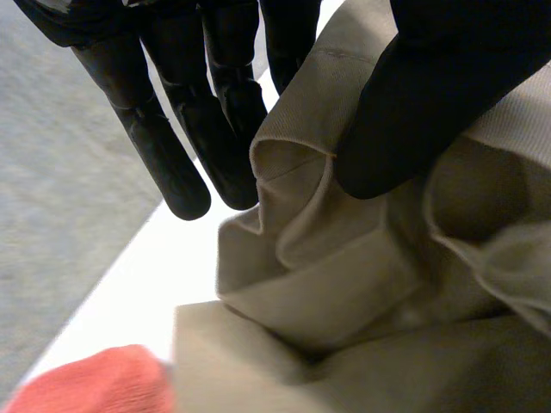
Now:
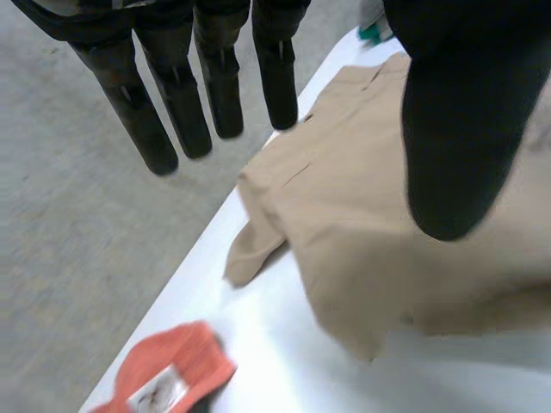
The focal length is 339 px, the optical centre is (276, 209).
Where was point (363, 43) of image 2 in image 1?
out of view
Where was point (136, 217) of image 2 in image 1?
[55, 190]
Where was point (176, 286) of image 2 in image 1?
[111, 286]
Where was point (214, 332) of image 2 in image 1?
[164, 361]
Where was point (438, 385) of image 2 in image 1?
out of view
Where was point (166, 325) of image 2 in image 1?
[90, 344]
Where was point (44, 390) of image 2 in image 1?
out of view
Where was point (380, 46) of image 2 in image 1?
out of view
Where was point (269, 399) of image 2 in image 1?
out of view
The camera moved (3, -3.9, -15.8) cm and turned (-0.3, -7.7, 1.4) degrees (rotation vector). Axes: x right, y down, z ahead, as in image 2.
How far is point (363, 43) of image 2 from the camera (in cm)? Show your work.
Match in image 1: out of view, so can't triangulate
Depth: about 74.3 cm
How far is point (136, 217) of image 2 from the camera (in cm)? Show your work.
Match in image 1: (55, 190)
Lens distortion: small
With the camera's turn undone = (55, 190) rotated by (0.3, 7.7, -1.4) degrees = (115, 194)
Shift in y = 194 - 217 = -23 px
Pixels from centre = 194 - 209 = -15 px
Depth = (focal length * move down - pixels from centre * move ahead) / shift = (339 * (-3.9) - (-15) * (-15.8)) / (-23) = (-1322.1 - 237) / (-23) = -1559.1 / (-23) = 67.8 cm
